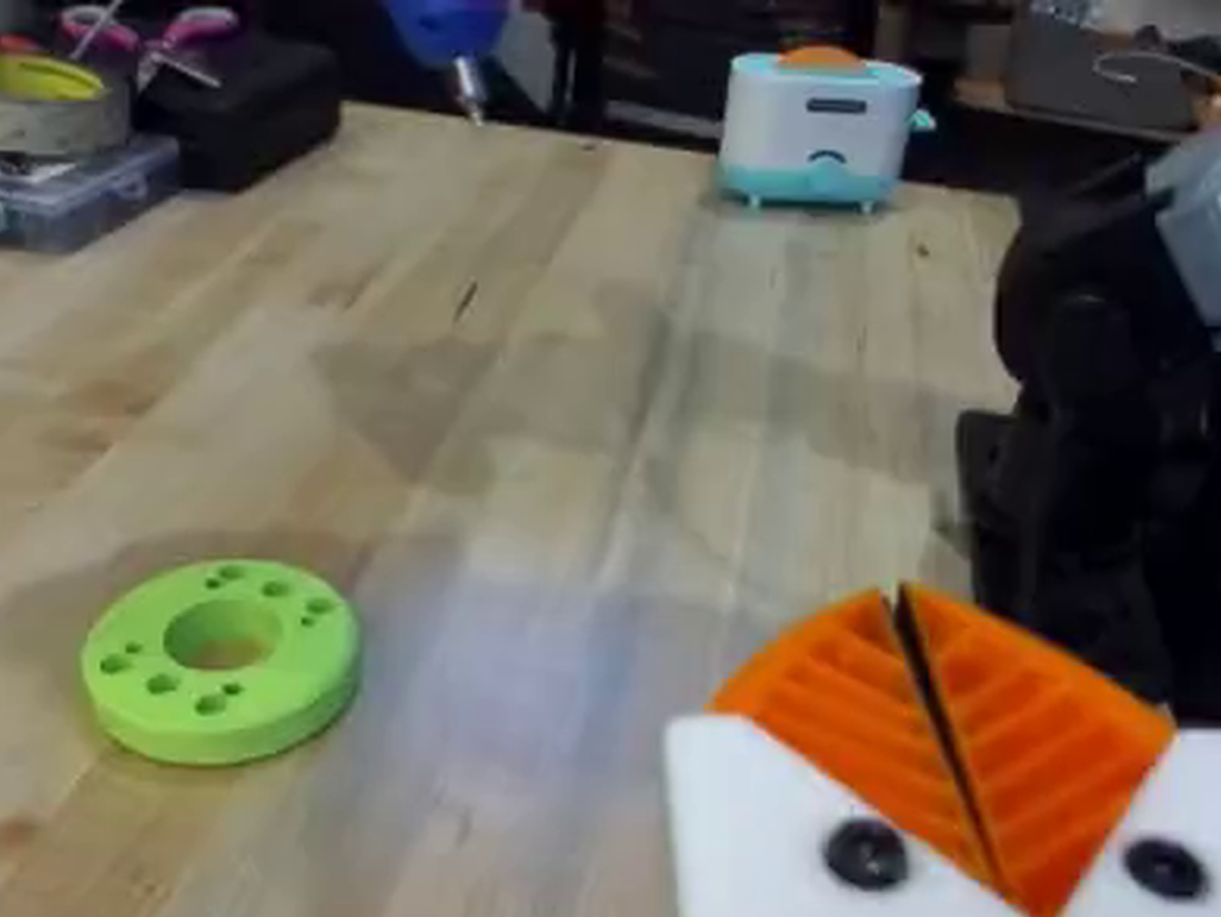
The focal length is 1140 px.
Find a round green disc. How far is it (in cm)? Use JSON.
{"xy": [227, 645], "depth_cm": 40.3}
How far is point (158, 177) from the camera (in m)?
0.72
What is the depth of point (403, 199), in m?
0.78
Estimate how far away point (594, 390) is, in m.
0.58
